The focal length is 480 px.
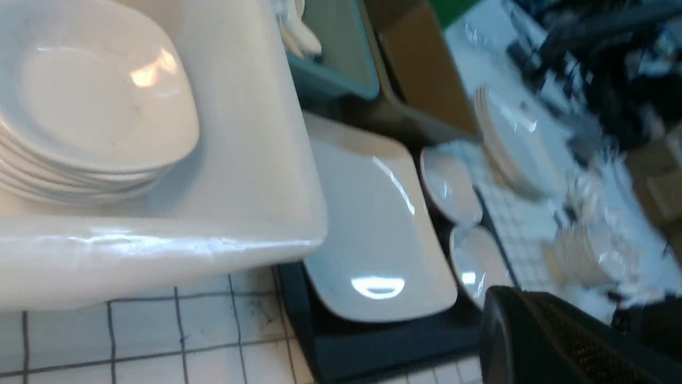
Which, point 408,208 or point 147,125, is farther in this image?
point 408,208

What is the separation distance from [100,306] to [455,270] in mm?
414

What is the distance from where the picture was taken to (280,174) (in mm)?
271

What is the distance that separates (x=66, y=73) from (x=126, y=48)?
43mm

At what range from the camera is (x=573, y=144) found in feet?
4.381

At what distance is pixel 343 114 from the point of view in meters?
0.580

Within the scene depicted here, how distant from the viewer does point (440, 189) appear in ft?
2.264

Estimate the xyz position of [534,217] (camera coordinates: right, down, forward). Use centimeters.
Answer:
(35.6, 3.7, 89.8)

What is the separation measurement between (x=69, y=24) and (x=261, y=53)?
118mm

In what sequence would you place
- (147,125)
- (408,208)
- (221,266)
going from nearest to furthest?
(221,266) < (147,125) < (408,208)

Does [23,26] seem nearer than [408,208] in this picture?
Yes

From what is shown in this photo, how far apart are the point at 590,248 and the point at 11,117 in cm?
79.7

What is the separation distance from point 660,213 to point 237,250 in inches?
67.58

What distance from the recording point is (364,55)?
1.725 ft

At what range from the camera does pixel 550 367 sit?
0.274 feet

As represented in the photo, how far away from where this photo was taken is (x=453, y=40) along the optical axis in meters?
1.017

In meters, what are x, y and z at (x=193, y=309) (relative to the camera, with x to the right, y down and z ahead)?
(-0.107, 0.080, 0.347)

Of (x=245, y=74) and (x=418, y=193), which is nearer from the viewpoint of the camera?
(x=245, y=74)

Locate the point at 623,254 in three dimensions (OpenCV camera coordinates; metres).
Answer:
(0.511, 0.103, 0.881)

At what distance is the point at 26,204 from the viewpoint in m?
0.282

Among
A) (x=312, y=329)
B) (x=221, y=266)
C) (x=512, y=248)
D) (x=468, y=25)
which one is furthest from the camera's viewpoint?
(x=468, y=25)

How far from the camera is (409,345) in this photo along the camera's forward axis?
497 millimetres

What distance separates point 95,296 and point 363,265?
1.102 feet
